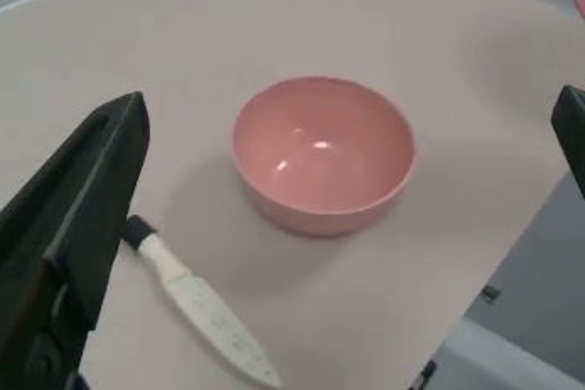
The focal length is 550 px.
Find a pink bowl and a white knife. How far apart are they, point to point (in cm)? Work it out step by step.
Pink bowl: at (324, 151), depth ≈ 49.9 cm
White knife: at (189, 292), depth ≈ 39.3 cm
Gap across the image ≈ 13.9 cm
Depth gap = 49.9 - 39.3 = 10.6 cm
Distance = √(gap across the image² + depth gap²) = √(13.9² + 10.6²) = 17.5 cm
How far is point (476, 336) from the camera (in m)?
1.156
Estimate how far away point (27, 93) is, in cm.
53.1
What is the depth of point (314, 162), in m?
0.490
